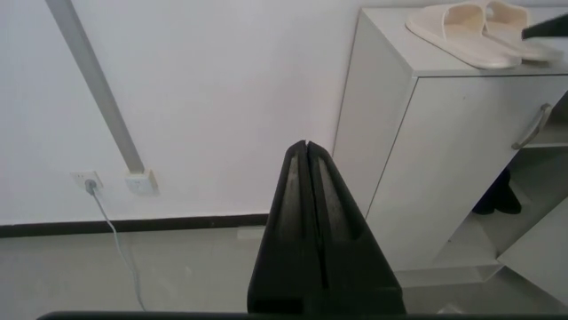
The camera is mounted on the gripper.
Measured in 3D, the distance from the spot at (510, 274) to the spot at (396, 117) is 0.806 m.
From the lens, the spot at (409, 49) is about 0.342 m away.
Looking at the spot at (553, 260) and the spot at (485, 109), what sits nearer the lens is the spot at (485, 109).
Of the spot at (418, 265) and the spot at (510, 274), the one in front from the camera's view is the spot at (418, 265).
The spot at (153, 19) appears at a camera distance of 0.458 m.
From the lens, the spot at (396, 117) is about 0.353 m away.
